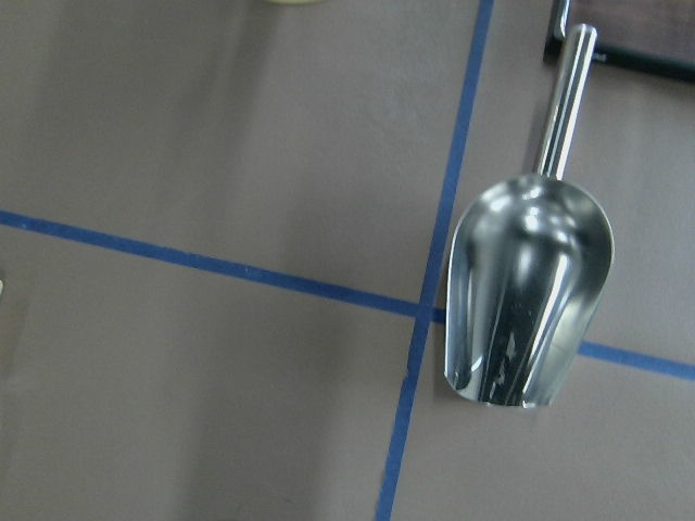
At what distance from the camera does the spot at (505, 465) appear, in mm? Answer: Approximately 329 mm
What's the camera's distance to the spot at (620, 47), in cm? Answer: Approximately 35.6 cm
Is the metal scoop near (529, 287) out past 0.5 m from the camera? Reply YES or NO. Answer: NO
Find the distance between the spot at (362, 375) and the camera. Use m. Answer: Approximately 0.338 m
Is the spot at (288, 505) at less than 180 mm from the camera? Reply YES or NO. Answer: NO
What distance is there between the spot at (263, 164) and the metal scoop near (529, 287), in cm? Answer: Approximately 19.9 cm
